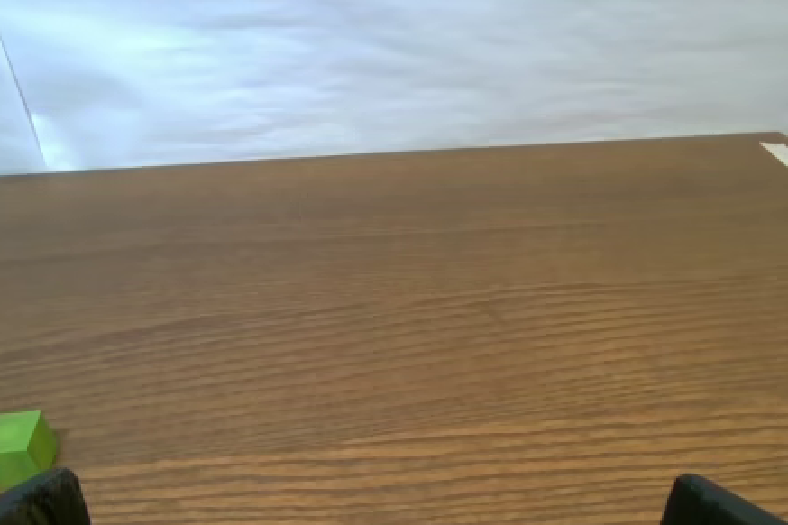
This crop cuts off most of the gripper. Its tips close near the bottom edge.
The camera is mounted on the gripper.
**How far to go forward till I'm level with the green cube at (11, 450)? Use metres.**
0.146 m

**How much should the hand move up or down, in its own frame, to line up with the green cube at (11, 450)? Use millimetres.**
down 115 mm

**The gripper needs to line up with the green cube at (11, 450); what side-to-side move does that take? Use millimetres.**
left 178 mm

